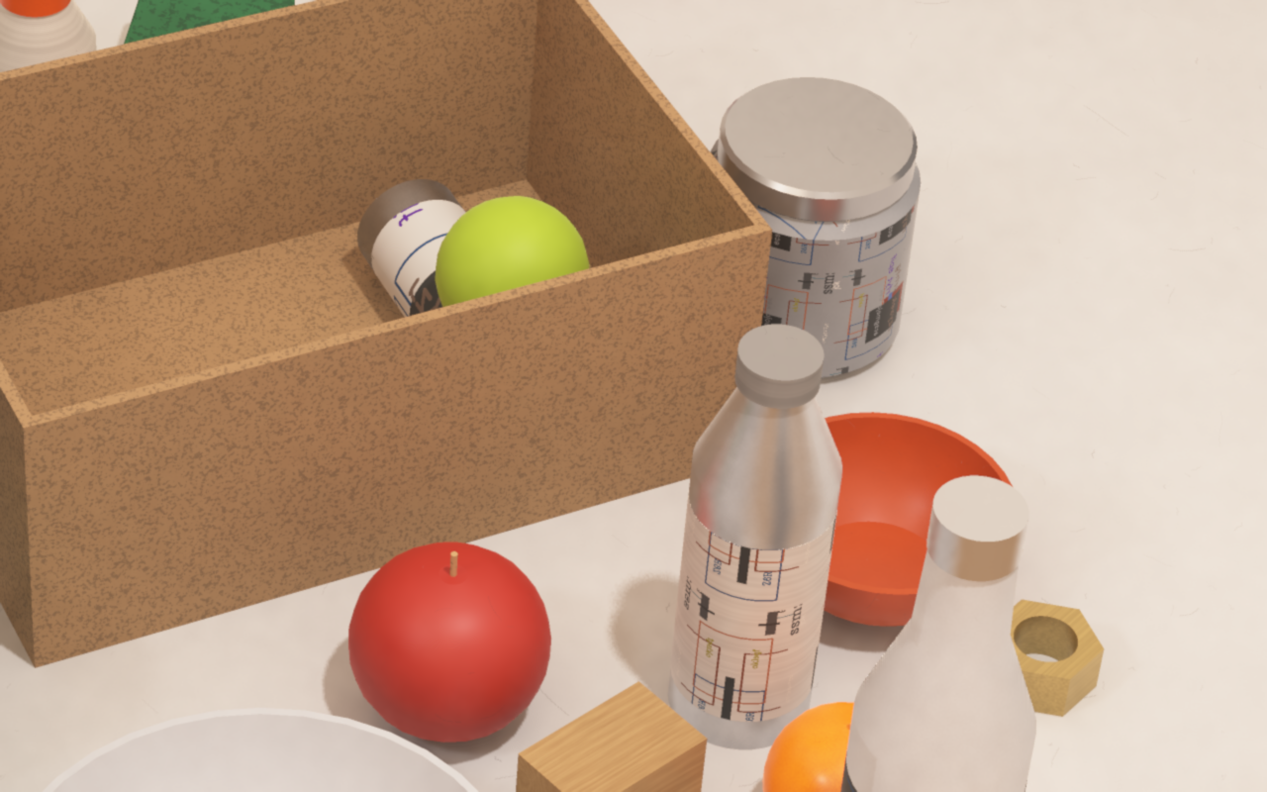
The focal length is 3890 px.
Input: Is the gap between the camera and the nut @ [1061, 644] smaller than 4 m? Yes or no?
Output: Yes
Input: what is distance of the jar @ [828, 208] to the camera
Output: Somewhere near 1.54 m.
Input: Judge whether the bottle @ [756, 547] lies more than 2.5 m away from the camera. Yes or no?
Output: No
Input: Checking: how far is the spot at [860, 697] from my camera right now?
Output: Roughly 1.26 m.
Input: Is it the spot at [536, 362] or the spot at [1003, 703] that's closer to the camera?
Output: The spot at [1003, 703] is nearer.
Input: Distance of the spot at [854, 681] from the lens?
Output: 1.47 m from the camera.
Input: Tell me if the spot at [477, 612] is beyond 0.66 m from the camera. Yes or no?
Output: Yes
